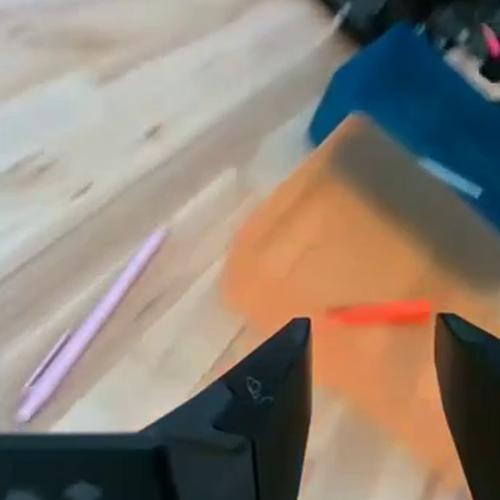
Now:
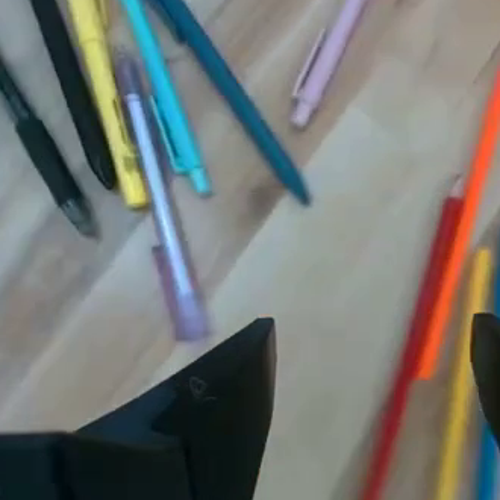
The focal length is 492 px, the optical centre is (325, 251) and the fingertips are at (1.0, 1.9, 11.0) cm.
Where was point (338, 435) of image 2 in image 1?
out of view
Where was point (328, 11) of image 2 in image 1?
[80, 314]
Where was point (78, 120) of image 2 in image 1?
out of view
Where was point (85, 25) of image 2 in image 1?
out of view
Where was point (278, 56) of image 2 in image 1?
[17, 352]
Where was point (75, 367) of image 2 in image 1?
out of view
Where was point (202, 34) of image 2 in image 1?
out of view
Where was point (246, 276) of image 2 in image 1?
out of view
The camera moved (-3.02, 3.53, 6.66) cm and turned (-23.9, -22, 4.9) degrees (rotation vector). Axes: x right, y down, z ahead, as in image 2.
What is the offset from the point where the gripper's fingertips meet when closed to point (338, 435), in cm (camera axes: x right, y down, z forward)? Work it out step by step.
In image 1: out of view, so can't triangulate
Estimated depth ≈ 21.0 cm
Right of the camera = (x - centre x) * depth / focal length = (338 - 325) * 21.0 / 492 = 0.6 cm
Down from the camera = (y - centre y) * depth / focal length = (435 - 251) * 21.0 / 492 = 7.9 cm
From the fingertips = (right, down, depth) - fingertips = (0.6, 7.9, 21.0) - (1.0, 1.9, 11.0) = (-0.4, 6.0, 10.0) cm
Between the fingers? no
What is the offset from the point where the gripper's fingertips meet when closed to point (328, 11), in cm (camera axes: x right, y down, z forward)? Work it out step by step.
In image 1: (80, 314)
Lens distortion: small
Without the rotation = (80, 314) rotated by (23.9, 22, -4.9) degrees = (282, 118)
Parallax in y = 118 - 11 = 107 px
Pixels from centre = 118 - 251 = -133 px
Depth = (focal length * move down - pixels from centre * move ahead) / parallax = (492 * 3.53 - (-133) * 6.66) / 107 = (1736.76 - (-885.78)) / 107 = 2622.54 / 107 = 24.5 cm
Right of the camera = (x - centre x) * depth / focal length = (328 - 325) * 24.5 / 492 = 0.1 cm
Down from the camera = (y - centre y) * depth / focal length = (11 - 251) * 24.5 / 492 = -12.0 cm
From the fingertips = (right, down, depth) - fingertips = (0.1, -12.0, 24.5) - (1.0, 1.9, 11.0) = (-0.9, -13.9, 13.5) cm
Between the fingers? no
